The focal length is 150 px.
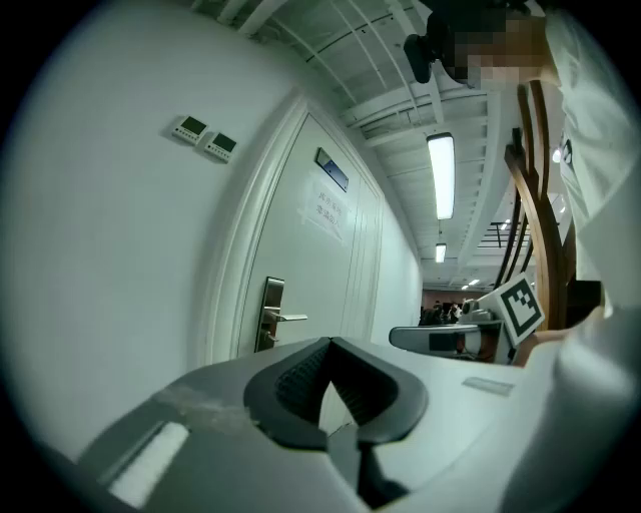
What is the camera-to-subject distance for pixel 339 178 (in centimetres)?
81.9

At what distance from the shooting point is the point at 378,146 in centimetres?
122.7

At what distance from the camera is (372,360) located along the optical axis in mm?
64

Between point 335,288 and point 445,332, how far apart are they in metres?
0.646

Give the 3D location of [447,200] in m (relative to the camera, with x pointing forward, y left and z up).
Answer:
(1.247, -1.289, 0.589)

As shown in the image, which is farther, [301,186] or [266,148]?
[301,186]

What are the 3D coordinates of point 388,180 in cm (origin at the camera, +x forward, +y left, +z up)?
(156.6, -76.4, 89.5)

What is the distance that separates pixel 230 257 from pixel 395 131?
1.279 m

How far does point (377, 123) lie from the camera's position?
0.974m

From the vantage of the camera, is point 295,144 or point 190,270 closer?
point 190,270

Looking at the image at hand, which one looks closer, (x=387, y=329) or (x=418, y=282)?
(x=387, y=329)

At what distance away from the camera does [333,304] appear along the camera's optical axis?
78.4cm

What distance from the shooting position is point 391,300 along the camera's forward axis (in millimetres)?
1552

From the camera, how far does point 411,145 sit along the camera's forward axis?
1100mm

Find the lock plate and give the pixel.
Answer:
[267,313]

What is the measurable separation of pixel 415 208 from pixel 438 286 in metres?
4.016

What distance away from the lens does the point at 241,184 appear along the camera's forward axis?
416mm

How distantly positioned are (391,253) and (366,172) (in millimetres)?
870
